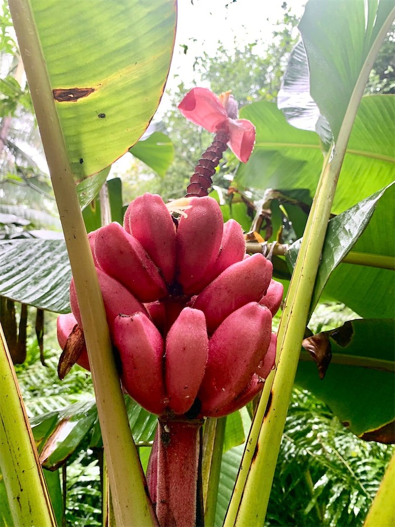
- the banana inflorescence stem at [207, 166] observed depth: 0.395 m
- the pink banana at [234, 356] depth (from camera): 0.315 m
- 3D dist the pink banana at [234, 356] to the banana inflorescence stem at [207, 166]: 0.157 m
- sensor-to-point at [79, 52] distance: 0.356 m
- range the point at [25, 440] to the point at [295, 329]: 0.216 m
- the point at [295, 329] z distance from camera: 0.406 m
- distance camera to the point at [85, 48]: 0.358 m
